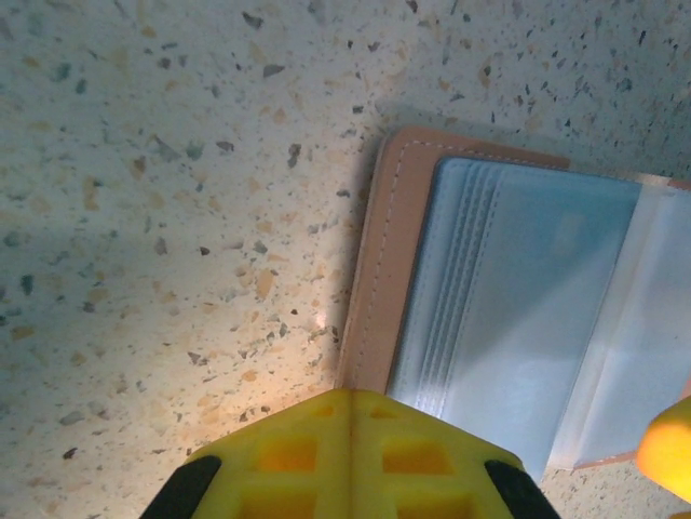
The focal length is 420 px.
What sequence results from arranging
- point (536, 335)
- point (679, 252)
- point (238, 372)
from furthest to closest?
point (679, 252) > point (536, 335) > point (238, 372)

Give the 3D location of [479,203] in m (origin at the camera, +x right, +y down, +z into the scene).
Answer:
(0.027, -0.011, 0.086)

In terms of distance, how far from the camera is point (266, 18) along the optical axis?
0.066 meters

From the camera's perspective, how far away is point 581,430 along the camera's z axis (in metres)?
0.140

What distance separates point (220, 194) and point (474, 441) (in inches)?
2.31

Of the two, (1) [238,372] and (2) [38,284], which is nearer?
(2) [38,284]

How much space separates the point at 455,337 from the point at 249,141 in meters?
0.061

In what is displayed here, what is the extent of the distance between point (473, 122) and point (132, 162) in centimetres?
6.9

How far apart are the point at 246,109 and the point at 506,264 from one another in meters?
0.064

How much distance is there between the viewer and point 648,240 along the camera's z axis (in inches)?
4.71

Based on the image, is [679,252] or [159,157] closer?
[159,157]

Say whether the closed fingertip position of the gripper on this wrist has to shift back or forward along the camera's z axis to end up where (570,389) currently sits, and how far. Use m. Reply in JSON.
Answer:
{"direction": "forward", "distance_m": 0.031}

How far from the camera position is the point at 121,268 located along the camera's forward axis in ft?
0.221

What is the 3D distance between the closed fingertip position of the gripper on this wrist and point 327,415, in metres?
0.016

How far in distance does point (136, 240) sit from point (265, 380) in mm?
39

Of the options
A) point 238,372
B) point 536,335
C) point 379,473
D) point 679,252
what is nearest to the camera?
point 379,473

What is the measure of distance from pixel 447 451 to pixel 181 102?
0.068 metres

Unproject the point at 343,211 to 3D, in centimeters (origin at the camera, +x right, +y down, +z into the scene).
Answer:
(0.0, -0.9, 8.4)

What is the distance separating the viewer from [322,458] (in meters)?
0.064

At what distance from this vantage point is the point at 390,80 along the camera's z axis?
0.080 meters

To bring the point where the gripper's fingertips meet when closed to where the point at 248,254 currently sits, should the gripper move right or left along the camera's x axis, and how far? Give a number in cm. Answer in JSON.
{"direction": "left", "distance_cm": 1.9}

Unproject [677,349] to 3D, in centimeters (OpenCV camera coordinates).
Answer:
(11.7, 3.2, 14.7)

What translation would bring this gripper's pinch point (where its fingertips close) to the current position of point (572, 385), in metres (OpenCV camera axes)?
(0.067, 0.003, 0.031)

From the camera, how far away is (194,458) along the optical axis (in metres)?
0.064

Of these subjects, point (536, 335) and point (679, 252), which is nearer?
point (536, 335)

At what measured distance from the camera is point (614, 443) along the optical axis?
15.1cm

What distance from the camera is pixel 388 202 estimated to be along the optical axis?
3.22 inches
